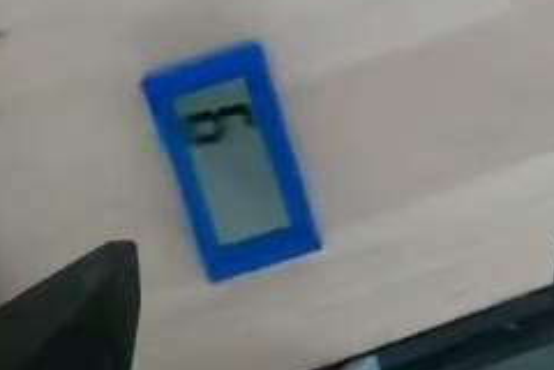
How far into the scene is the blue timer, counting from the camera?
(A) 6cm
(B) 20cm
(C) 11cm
B
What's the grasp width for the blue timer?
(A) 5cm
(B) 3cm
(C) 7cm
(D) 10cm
B
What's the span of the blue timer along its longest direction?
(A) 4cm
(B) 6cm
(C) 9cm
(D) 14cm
B
